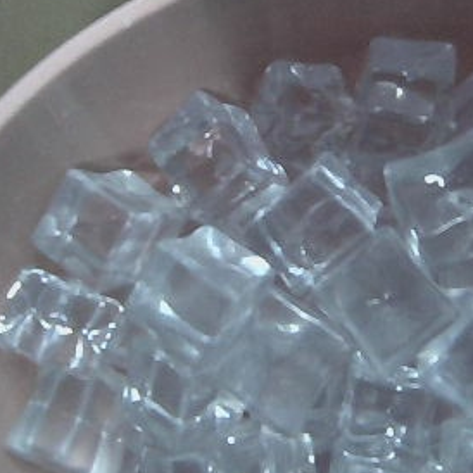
the ice near [54, 321] real width = 1.0in
the ice near [54, 321] distance from viewpoint = 6.9in
